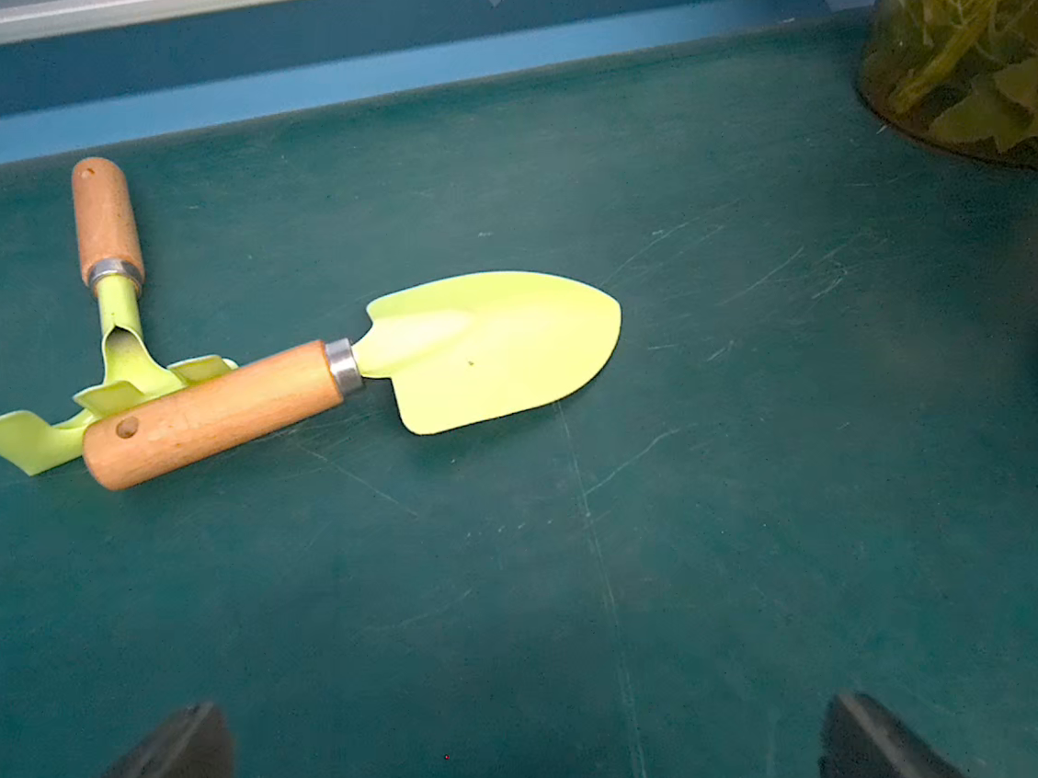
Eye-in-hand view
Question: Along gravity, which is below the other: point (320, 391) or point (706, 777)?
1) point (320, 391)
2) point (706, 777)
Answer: 2

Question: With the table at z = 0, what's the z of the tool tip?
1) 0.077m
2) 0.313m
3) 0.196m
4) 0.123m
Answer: 1

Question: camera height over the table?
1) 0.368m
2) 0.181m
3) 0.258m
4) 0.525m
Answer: 2

